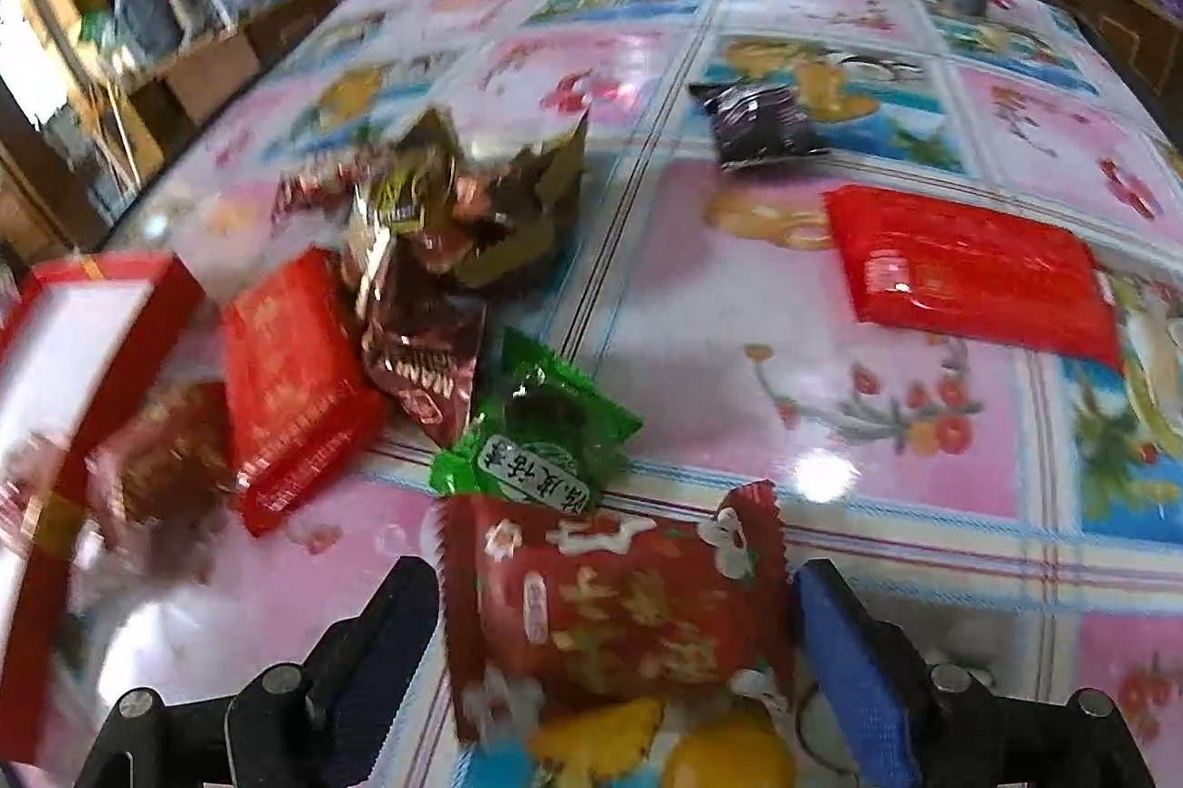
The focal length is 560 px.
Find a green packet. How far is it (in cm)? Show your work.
Position in the image: (543, 441)
Endpoints: (477, 411), (604, 482)
Apparent size = sqrt((604 - 477)**2 + (482 - 411)**2) = 145 px
Real size ~ 3.6 cm
Distance from the camera = focal length * real size / apparent size = 560 * 3.6 / 145 = 13.9 cm
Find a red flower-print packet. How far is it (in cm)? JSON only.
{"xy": [563, 614], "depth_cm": 10.1}
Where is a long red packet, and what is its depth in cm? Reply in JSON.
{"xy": [928, 264], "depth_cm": 14.6}
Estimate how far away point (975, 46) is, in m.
0.254
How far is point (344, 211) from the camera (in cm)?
23.1
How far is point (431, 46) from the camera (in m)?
0.335
